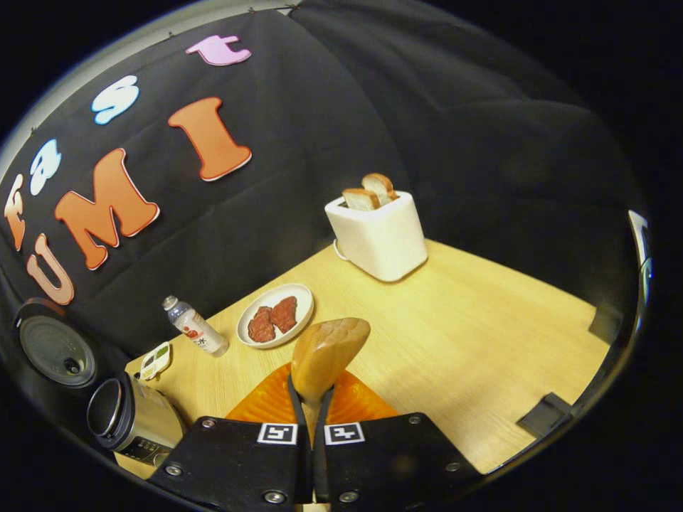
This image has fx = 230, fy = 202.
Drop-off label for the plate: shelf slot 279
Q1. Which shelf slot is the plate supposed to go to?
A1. Slot 279.

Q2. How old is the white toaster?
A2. Can't tell from the photo.

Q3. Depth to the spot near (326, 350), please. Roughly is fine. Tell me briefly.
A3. About 91 millimetres from the camera.

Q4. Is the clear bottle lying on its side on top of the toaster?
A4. No, the bottle is on the table.

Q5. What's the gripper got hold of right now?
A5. A light brown wooden object with a rounded end.

